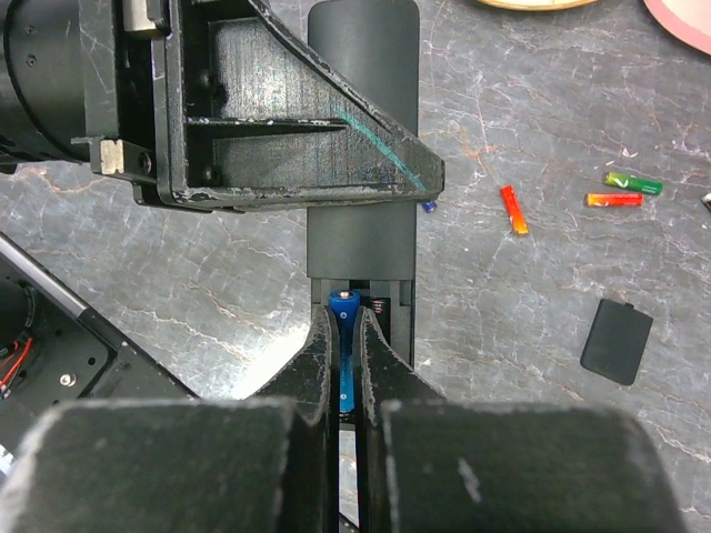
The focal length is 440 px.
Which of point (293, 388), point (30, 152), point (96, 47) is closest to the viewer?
point (293, 388)

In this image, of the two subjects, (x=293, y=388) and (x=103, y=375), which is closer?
(x=293, y=388)

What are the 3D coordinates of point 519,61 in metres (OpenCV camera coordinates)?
(0.155, -0.192, 0.403)

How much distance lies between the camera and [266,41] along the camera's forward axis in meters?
0.139

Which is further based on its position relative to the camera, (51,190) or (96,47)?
(51,190)

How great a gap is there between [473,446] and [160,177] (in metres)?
0.125

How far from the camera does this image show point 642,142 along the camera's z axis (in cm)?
37.1

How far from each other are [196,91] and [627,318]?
13.10 inches

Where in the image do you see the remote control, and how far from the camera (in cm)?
(361, 239), 14.7 cm

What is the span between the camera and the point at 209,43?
0.141 meters

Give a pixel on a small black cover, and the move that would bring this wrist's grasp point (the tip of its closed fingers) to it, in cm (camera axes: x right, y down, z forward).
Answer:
[617,340], offset (19.9, 3.7, 17.3)

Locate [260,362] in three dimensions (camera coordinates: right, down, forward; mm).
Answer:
(-73, 75, 342)

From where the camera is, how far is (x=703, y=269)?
13.27 inches

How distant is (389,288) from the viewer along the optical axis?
0.492 ft

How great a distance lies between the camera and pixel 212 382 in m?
0.340

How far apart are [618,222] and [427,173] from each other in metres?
0.289

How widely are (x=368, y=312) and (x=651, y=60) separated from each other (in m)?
0.421

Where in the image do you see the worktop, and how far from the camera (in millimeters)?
(500, 300), 342 millimeters

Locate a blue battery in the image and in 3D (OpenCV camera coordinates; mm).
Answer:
[342, 302], at (-4, 12, 144)

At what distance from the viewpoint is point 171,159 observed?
129 millimetres

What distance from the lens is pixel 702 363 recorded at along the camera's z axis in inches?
12.51
